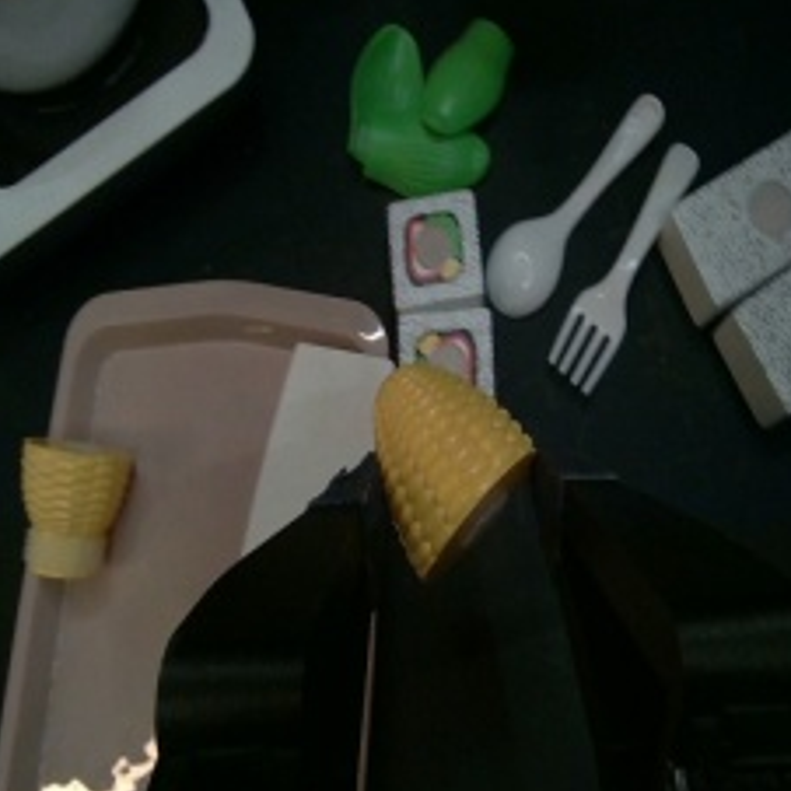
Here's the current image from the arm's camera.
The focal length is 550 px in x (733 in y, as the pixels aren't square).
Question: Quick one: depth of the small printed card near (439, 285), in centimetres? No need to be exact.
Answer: ~22 cm

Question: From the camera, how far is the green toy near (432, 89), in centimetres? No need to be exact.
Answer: ~24 cm

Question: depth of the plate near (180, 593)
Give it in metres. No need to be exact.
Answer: ~0.23 m

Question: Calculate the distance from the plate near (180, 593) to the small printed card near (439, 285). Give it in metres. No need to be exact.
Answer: ~0.14 m

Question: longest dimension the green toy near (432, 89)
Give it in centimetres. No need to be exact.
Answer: ~5 cm

